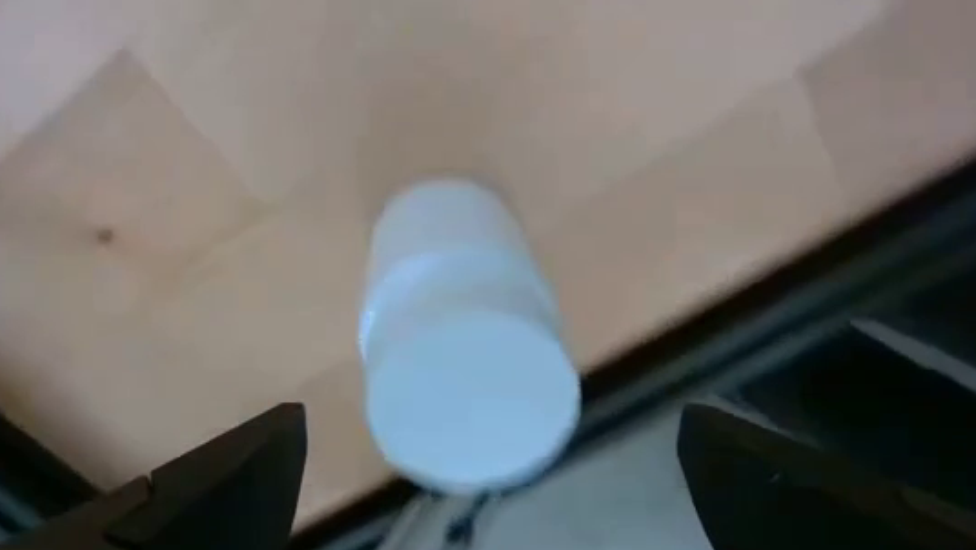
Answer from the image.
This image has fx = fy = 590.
gripper-frame offset to the white bottle near (468, 346): 0.1 inches to the left, 0.8 inches up, 0.4 inches back
